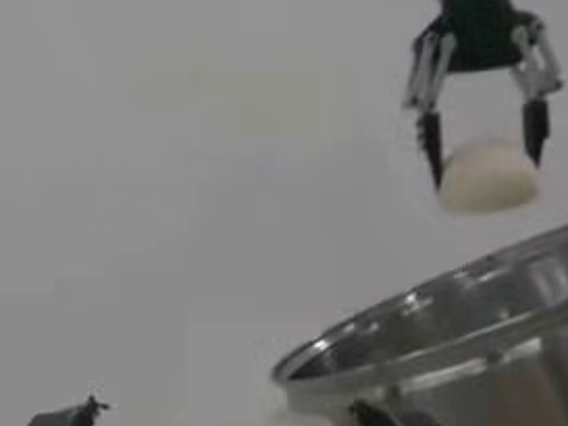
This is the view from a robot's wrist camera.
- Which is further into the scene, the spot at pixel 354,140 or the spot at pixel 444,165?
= spot at pixel 354,140
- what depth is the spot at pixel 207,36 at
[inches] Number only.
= 28.3
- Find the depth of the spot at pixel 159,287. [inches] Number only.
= 26.8
